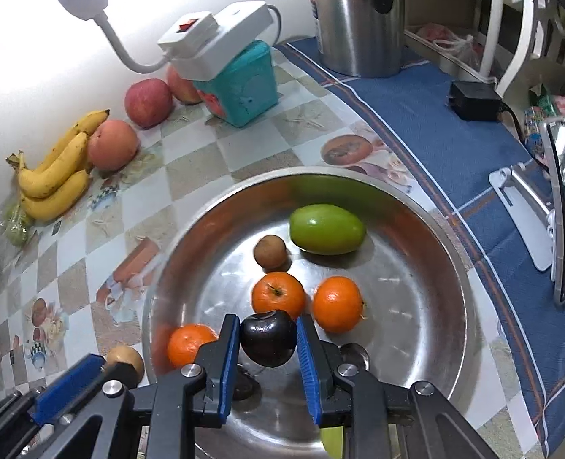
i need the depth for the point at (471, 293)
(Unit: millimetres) Around 136 millimetres.
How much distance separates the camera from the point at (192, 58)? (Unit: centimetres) Around 18 centimetres.
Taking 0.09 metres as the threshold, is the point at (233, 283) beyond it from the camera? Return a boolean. True
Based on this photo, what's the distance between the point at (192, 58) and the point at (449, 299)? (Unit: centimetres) Around 28 centimetres.
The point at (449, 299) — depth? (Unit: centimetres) Around 15 centimetres.
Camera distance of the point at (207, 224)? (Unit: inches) Around 8 inches.
